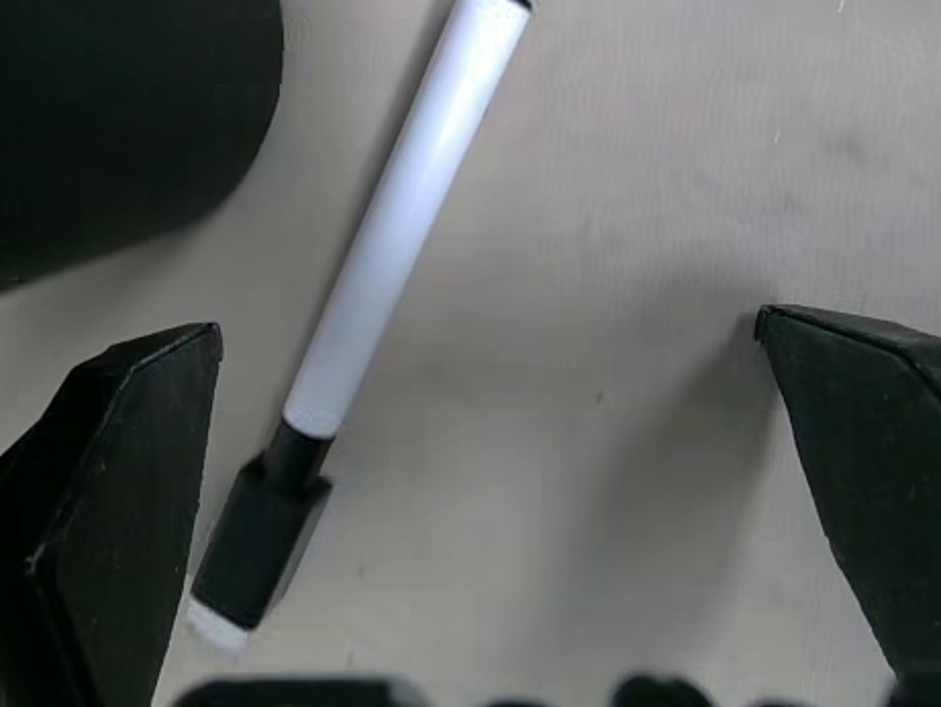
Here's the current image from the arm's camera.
- required jaw opening for the black cap: 14mm.
